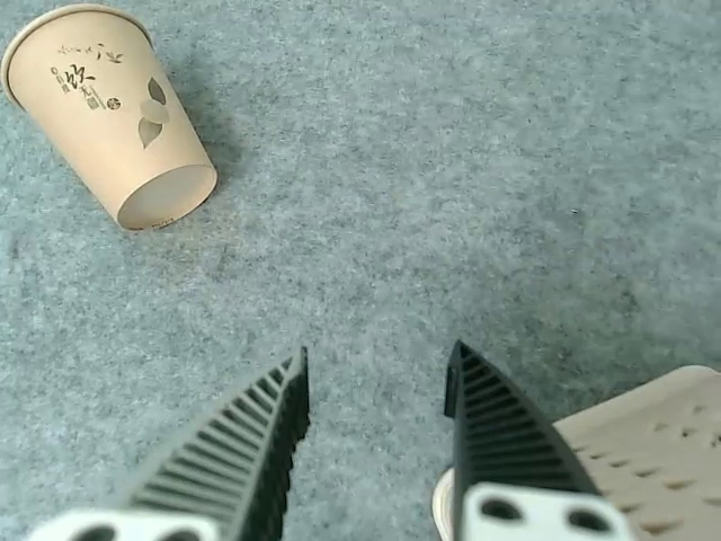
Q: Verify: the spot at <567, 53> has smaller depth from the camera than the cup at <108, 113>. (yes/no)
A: No
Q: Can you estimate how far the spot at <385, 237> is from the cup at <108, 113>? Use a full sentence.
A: As the crow flies, the cup at <108, 113> to the spot at <385, 237> is 142 mm.
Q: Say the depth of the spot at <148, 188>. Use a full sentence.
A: By my estimate, the spot at <148, 188> is 243 mm from the camera.
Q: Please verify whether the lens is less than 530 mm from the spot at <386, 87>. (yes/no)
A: Yes
